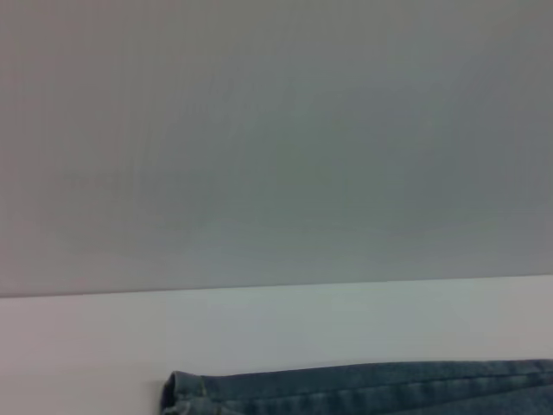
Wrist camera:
Q1. How far off is pixel (259, 35) from whoever took this picture?
A1. 0.249 m

Q2. How much farther off is pixel (284, 327) than pixel (66, 220)?
A2. 0.071 m

Q3. Compute the norm of the vector from pixel (295, 339) to pixel (66, 220).
A3. 0.172 m

Q4. What distance separates pixel (63, 47) from the camera?
A4. 0.233 m

Q5. Tell me the distance from the viewpoint to pixel (436, 193).
A5. 0.366 m

Q6. Is pixel (295, 339) more distant from the camera than 0.7 m? (yes/no)
A6. no

Q7. What's the distance between pixel (284, 327) and pixel (205, 296)?
A7. 0.061 m

Q8. Give me the range from the camera to pixel (205, 296).
A8. 0.380 m

